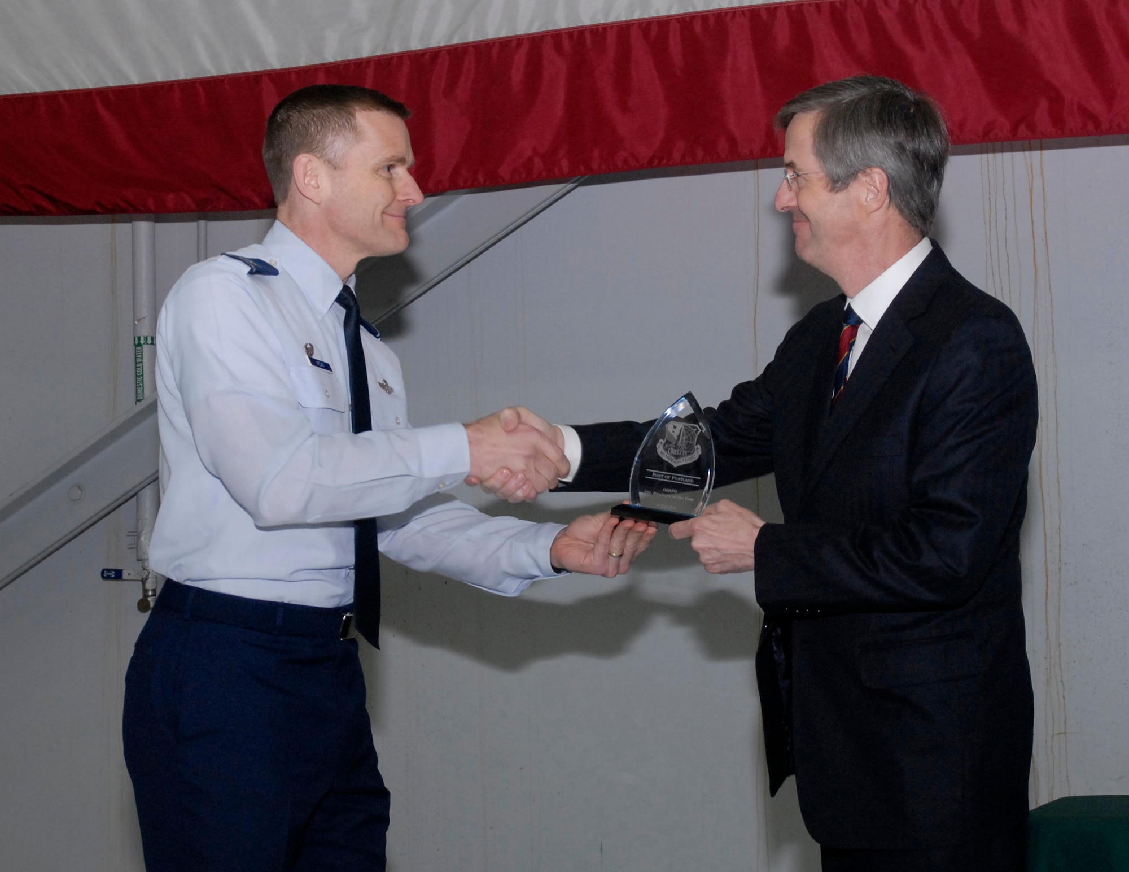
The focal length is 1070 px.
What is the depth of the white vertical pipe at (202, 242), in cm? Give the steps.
Edge pixels: (202, 217), (202, 261)
Physical span ≈ 14.5 cm
Span in pixels = 261 - 217 = 44 px
Distance from the camera = focal length × physical span / span in pixels = 1070 × 14.5 / 44 = 352.6 cm
